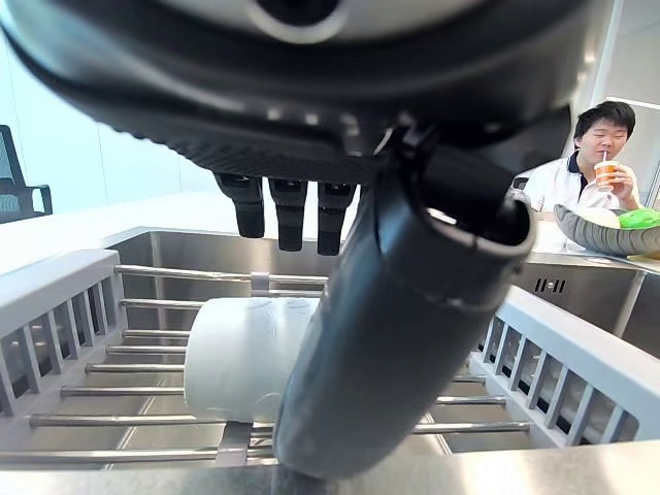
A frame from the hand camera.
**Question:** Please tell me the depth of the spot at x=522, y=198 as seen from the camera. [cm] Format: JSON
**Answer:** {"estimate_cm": 6}

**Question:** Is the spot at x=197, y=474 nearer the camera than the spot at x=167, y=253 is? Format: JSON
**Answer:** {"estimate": true}

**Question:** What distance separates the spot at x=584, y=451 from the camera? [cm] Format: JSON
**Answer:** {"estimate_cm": 9}

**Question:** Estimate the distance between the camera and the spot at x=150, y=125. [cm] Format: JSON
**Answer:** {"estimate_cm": 6}

